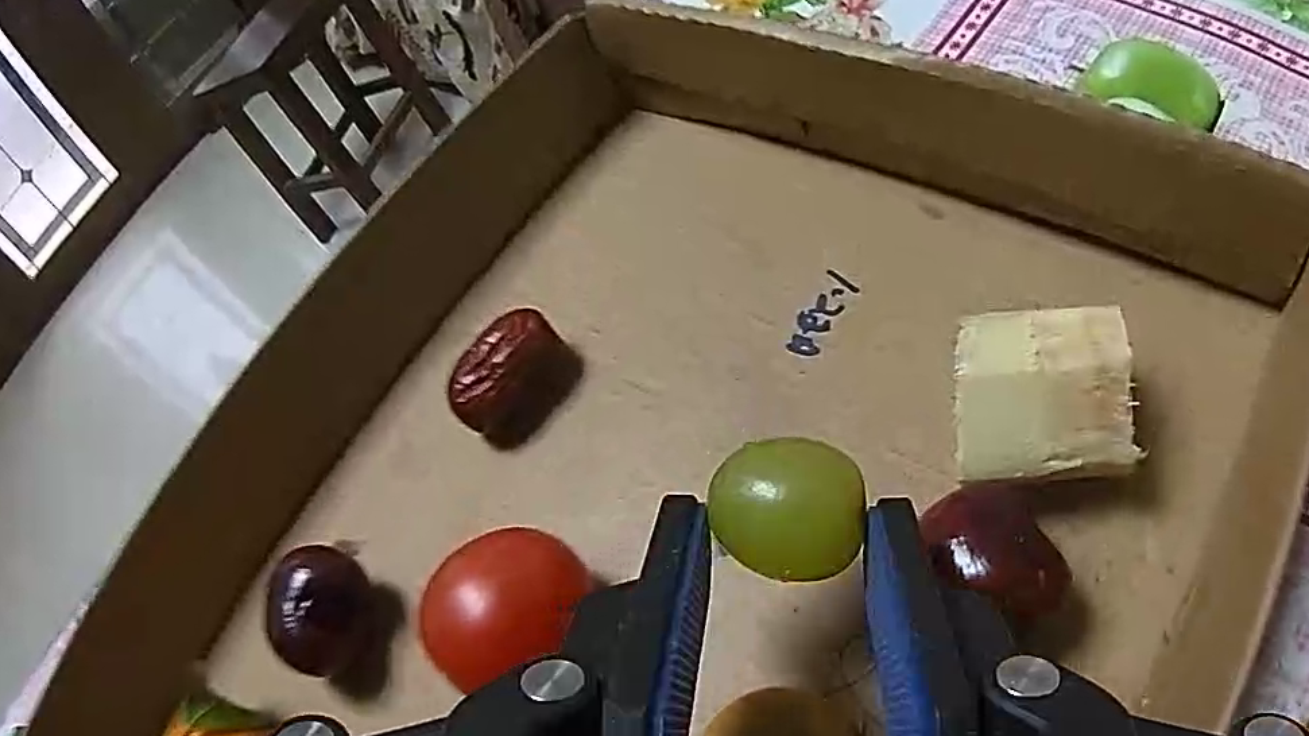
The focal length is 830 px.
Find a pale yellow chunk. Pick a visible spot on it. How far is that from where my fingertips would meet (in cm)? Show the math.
Where the fingertips would meet: at (785, 535), depth ≈ 12.9 cm
Pale yellow chunk: at (1044, 413), depth ≈ 13.3 cm
Ahead = object depth − fingertip depth = 13.3 − 12.9 = 0.4 cm
Right of the fingertips ≈ 4.3 cm
Down from the fingertips ≈ -1.9 cm
Straight-line distance = √(ahead² + right² + down²) = √(0.4² + 4.3² + (-1.9)²) = 4.7 cm
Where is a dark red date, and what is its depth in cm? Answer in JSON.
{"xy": [1007, 547], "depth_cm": 12.3}
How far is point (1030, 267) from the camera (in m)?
0.177
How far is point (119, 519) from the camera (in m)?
1.361
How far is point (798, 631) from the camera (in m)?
0.143
